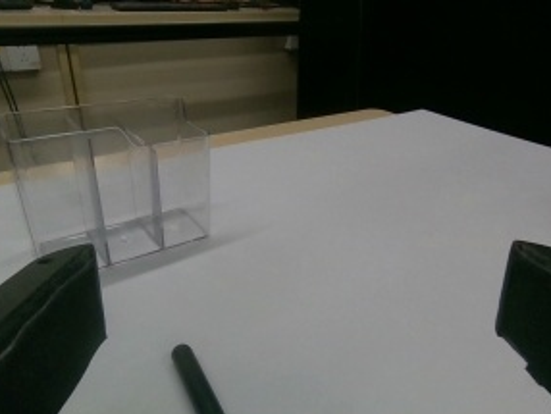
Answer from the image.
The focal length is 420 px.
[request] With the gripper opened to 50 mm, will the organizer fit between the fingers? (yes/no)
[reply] no
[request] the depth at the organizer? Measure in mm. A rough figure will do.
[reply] 263
